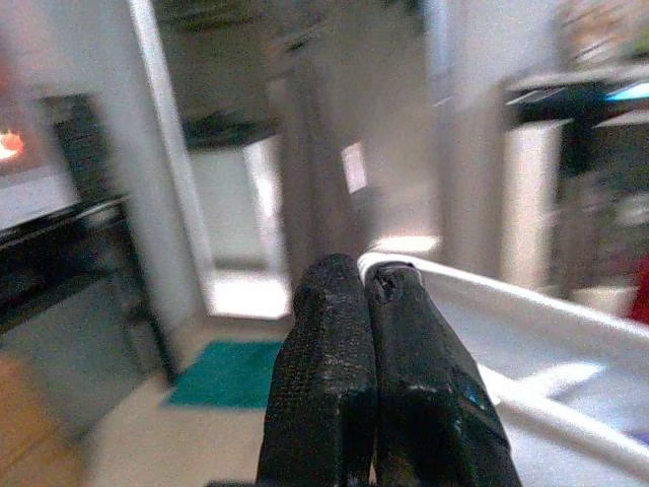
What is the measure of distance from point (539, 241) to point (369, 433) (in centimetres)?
87.6

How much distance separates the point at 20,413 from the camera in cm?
90.6

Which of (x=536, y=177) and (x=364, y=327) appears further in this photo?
(x=536, y=177)

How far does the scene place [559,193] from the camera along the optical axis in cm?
83.5

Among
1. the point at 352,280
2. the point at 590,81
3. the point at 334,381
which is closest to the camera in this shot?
the point at 334,381

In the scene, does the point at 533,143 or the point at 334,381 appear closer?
the point at 334,381

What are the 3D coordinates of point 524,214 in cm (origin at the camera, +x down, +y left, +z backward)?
(-5.4, -39.2, -81.7)

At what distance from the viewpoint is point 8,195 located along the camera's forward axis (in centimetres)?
89.0

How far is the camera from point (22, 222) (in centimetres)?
92.1

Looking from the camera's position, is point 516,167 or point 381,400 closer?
point 381,400

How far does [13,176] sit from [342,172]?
2.462 feet

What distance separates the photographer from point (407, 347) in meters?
0.064

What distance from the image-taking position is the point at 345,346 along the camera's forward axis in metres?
0.063

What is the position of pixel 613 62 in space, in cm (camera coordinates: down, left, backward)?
(-40.4, -64.3, -92.4)

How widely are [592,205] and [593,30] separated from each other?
0.388m

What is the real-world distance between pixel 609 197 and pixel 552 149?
189mm

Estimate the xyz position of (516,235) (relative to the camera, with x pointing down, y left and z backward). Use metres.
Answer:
(-0.012, -0.379, -0.824)

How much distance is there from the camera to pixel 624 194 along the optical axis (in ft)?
2.712

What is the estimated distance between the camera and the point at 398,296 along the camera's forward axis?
7.6 centimetres

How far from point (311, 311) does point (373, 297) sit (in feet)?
0.046

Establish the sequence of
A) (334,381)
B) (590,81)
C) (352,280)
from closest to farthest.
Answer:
(334,381) → (352,280) → (590,81)

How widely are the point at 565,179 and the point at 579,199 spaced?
0.271 feet

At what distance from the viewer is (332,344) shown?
63 millimetres
